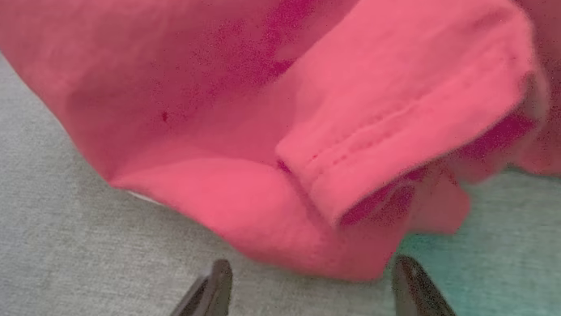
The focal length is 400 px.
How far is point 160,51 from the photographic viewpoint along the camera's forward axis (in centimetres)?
13.1

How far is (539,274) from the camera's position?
100 millimetres

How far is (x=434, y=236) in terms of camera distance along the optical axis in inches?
4.49

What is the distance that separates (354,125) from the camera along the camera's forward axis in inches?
3.65

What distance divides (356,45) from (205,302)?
0.073m

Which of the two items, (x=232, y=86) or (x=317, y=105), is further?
(x=232, y=86)

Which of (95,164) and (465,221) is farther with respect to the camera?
(95,164)

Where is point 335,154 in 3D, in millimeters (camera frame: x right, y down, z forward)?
(12, -1, 92)

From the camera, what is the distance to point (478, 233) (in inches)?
4.42

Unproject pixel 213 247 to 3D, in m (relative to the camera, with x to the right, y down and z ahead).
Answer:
(-0.022, 0.029, 0.130)

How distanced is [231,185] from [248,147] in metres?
0.022

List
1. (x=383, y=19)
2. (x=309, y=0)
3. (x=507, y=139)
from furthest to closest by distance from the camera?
(x=309, y=0) → (x=383, y=19) → (x=507, y=139)

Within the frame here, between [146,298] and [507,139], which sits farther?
[146,298]

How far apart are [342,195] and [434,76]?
0.103 feet

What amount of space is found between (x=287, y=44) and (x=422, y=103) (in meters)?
0.061

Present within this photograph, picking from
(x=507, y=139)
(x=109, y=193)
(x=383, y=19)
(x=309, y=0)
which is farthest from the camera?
(x=109, y=193)

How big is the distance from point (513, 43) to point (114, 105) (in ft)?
0.372

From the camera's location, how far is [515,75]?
0.073 meters

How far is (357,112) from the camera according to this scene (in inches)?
3.70

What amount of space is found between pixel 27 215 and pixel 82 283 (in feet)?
0.162

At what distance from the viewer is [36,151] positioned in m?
0.196

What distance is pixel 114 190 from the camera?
16.2cm

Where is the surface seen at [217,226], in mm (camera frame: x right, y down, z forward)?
(-17, 18, 108)
